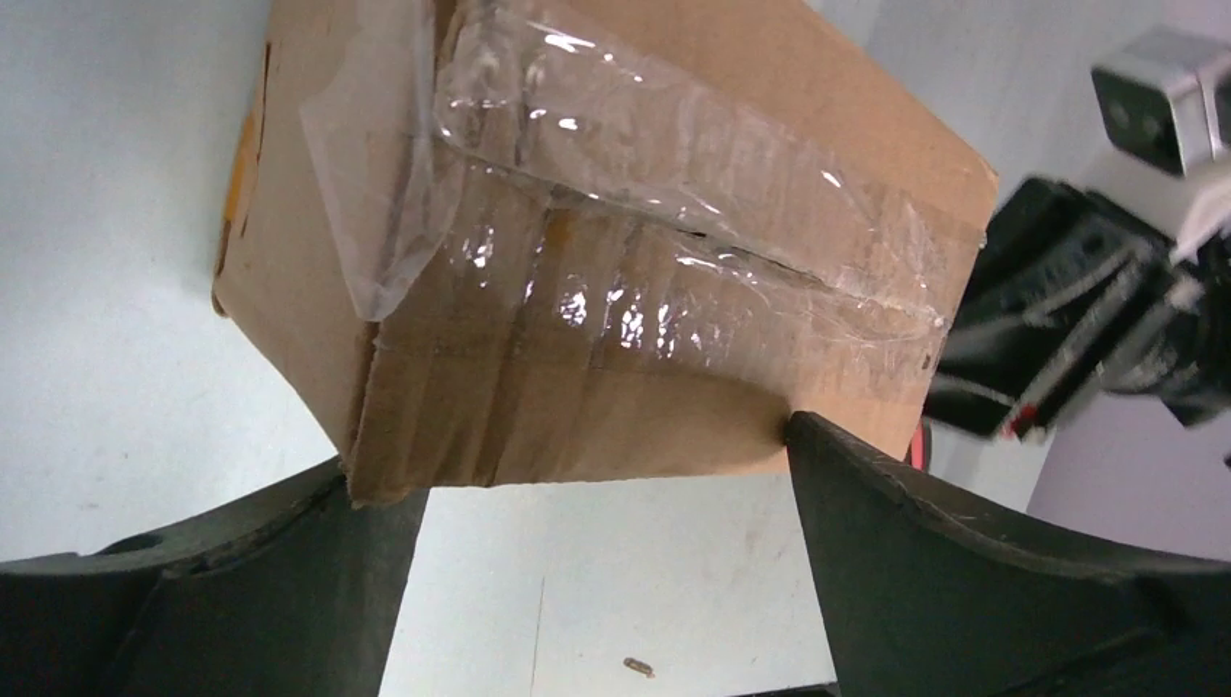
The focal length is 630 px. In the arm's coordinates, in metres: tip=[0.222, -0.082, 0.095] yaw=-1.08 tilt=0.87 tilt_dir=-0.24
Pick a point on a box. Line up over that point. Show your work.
Box: at (608, 217)
Where the gripper would land: (609, 424)
Error right in the picture ≈ -0.024 m
Error up in the picture ≈ 0.050 m
Picture right, in the arm's axes = (cos(yaw), sin(yaw)) = (cos(-1.08), sin(-1.08)) = (0.471, -0.882)
Picture up, in the arm's axes = (-sin(yaw), cos(yaw)) = (0.882, 0.471)
Move = error right × picture right + error up × picture up = -0.024 × (0.471, -0.882) + 0.050 × (0.882, 0.471) = (0.033, 0.045) m
Target = tip + move = (0.222, -0.082) + (0.033, 0.045) = (0.255, -0.037) m
Length of the move = √(0.033² + 0.045²) = 0.056 m
Already lined up (within 0.02 m)? 0.056 ≥ 0.02, so no
